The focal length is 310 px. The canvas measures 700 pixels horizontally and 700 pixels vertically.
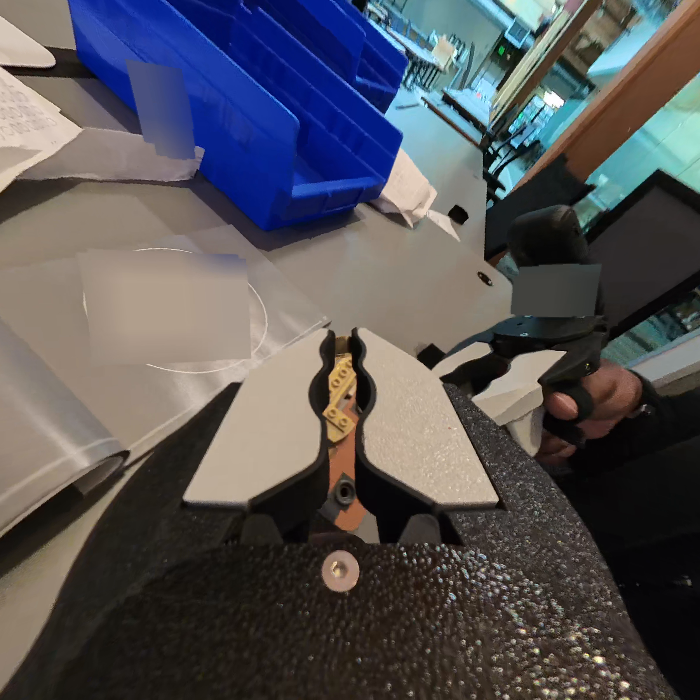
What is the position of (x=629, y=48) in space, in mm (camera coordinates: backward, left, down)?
(-4104, -3526, -3794)

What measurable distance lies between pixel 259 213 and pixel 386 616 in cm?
31.4

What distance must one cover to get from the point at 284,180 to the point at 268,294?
0.313ft

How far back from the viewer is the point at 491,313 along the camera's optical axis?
465 mm

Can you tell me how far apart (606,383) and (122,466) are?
0.319 m

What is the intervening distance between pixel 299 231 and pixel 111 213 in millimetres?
166

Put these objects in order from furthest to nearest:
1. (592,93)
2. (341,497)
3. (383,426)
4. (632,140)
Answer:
(592,93) → (632,140) → (341,497) → (383,426)

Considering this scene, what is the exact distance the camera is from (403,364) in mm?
103

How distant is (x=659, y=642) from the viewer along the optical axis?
7.97 inches

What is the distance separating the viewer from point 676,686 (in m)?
0.183

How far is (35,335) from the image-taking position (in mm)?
154

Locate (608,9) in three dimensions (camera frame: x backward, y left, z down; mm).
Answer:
(-4245, -3362, -4427)

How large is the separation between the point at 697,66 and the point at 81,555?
189.9 cm

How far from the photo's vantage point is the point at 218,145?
281 millimetres

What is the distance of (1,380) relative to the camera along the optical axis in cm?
11.3

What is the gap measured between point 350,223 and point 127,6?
0.262 metres

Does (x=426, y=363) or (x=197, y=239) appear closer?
(x=197, y=239)

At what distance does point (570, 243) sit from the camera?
21.9 centimetres

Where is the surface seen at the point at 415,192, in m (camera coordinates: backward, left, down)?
(-0.495, -0.102, -0.245)

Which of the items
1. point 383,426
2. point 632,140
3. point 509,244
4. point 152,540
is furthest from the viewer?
point 632,140

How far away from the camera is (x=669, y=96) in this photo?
117.0cm

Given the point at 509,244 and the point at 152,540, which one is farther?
the point at 509,244

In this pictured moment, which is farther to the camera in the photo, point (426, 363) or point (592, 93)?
point (592, 93)
